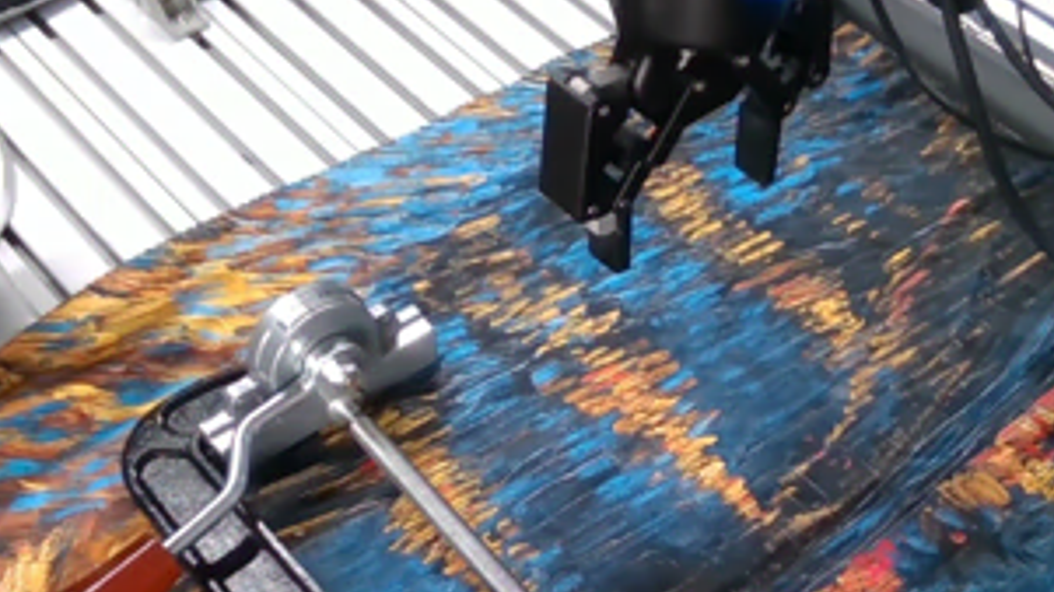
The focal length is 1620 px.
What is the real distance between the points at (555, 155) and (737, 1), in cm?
10.0
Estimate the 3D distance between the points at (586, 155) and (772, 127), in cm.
11.9
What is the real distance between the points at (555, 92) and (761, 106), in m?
0.126
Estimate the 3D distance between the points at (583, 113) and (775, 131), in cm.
12.8
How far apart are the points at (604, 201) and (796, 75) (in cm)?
11.4
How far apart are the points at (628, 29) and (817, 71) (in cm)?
11.9
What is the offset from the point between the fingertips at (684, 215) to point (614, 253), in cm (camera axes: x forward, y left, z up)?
-3.0, 3.2, -2.3
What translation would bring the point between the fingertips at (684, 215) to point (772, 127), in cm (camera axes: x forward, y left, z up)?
-1.2, -3.9, 3.7
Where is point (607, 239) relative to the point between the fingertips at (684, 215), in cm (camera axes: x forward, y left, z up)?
-3.9, 3.5, -1.8
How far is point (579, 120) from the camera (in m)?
0.639
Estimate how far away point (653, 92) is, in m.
0.656
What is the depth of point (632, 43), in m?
0.640
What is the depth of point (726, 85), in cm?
68.5
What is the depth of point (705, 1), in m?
0.614
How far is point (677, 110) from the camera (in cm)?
66.3
